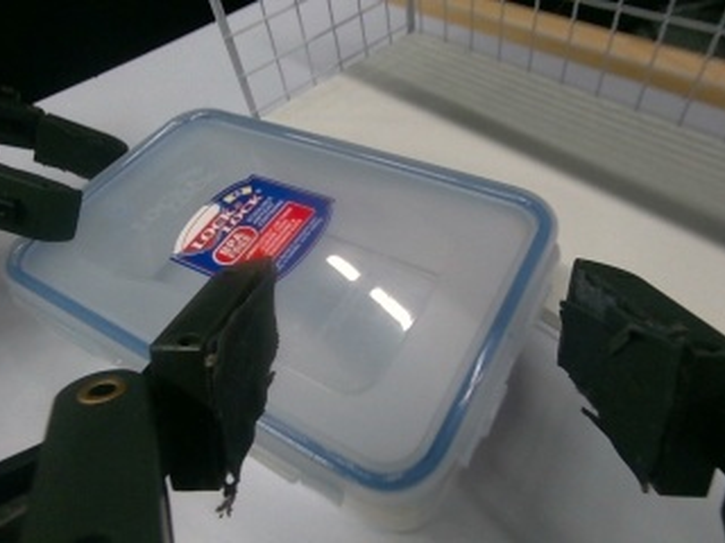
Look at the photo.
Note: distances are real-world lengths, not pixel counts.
Measure how far the spot at (168,84) and the spot at (479,462) are from each other. A rough figure will do.
39 centimeters.
Given 35 centimeters, is the spot at (406,216) nearer the camera than that? Reply YES or NO.
YES.
I need to know which of the spot at (619,152) and the spot at (168,84) is farther from the camera.
The spot at (168,84).
Tell me whether the spot at (195,483) is closer to the camera than the spot at (488,476). Reply YES or NO.
YES.
Checking: how far is the spot at (540,290) from my camera right now? A rough figure will do.
16 centimeters.
